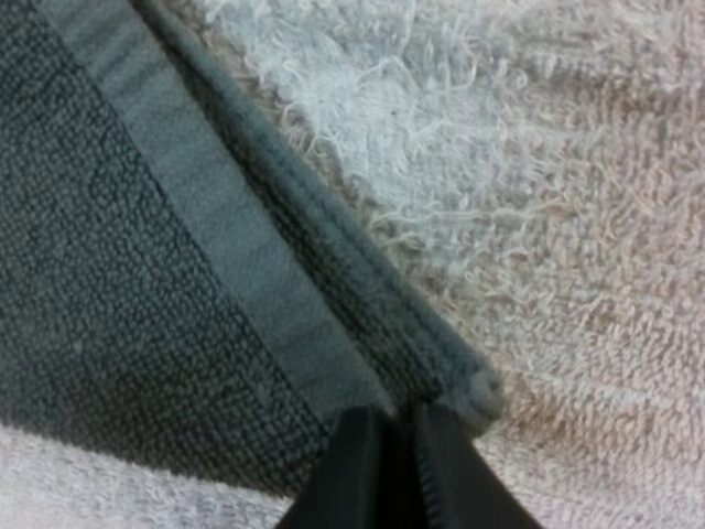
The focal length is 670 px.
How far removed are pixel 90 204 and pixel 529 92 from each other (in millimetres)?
100

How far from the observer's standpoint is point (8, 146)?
153 millimetres

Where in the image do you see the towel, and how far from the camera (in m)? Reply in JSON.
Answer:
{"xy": [133, 287], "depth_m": 0.152}

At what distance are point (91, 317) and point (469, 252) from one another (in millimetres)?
89

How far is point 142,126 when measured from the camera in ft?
0.48

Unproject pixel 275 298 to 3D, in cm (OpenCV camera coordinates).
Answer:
(-1.8, 0.5, 14.4)

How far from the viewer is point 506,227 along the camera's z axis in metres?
0.15

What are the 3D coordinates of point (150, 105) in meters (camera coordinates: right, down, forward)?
(-0.045, -0.036, 0.145)

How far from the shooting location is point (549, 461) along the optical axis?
168mm

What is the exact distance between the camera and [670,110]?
14.2 centimetres

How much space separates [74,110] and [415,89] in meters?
0.07

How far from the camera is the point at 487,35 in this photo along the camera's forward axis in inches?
5.58

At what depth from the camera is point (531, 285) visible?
0.511ft

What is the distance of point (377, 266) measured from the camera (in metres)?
0.14

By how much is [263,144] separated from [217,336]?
0.142ft
